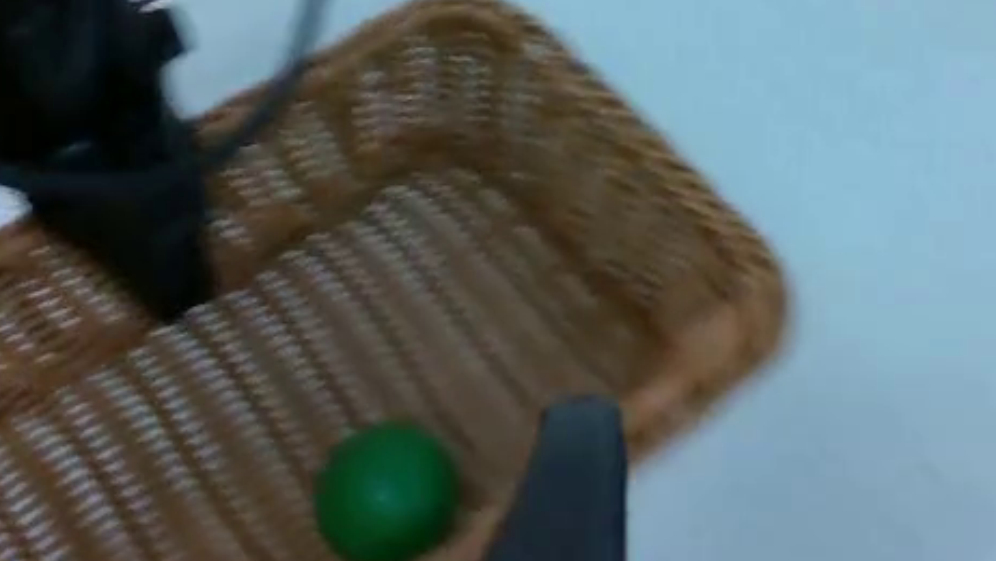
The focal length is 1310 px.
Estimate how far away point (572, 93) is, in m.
0.532
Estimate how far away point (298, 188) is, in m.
0.565
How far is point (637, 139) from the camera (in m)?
0.521
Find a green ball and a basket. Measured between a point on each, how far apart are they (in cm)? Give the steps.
Green ball: at (386, 493), depth: about 47.8 cm
Basket: at (703, 236), depth: about 50.5 cm
Difference in the image plane: about 14.9 cm
Depth difference = 50.5 - 47.8 = 2.7 cm
Straight-line distance = sqrt(difference in the image plane^2 + depth difference^2) = sqrt(14.9^2 + 2.7^2) = 15.1 cm
